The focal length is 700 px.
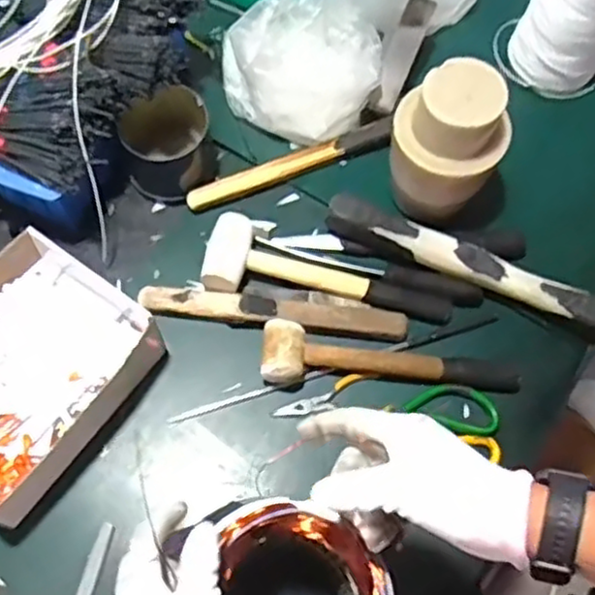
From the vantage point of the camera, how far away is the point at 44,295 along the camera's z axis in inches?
28.15

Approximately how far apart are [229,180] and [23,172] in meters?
0.218

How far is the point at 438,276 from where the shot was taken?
0.769 metres

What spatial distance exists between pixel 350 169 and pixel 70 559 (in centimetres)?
52.3

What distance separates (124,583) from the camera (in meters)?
0.439

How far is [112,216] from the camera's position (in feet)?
2.638

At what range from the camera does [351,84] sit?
0.809 m

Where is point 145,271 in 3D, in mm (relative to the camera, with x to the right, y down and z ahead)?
(-170, -25, 784)

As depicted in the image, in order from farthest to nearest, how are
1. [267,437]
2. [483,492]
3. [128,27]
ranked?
[128,27] > [267,437] > [483,492]

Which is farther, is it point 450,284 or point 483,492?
point 450,284

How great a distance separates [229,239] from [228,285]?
0.163 feet

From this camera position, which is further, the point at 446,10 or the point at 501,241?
the point at 446,10

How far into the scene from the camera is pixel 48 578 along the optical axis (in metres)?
0.630

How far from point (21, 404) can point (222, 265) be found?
0.249 meters

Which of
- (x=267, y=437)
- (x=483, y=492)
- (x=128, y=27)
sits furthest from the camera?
(x=128, y=27)

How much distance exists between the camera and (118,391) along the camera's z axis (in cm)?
69.6

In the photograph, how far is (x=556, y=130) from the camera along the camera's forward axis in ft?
2.923

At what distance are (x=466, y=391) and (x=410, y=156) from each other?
0.242 meters

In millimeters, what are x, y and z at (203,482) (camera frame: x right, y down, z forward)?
(-95, 187, 684)

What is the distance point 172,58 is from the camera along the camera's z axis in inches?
29.02

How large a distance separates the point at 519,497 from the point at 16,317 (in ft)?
1.698

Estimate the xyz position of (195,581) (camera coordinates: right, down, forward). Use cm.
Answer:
(-6.6, 18.4, 42.9)

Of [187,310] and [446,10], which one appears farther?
[446,10]
